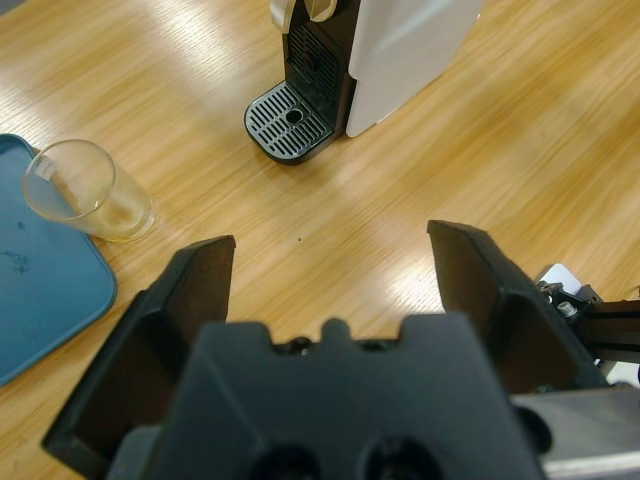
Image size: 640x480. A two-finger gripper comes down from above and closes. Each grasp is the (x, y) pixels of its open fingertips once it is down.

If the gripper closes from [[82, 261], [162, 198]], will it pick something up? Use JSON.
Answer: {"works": false, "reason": "slips"}

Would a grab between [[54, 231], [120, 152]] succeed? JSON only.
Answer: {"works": true}

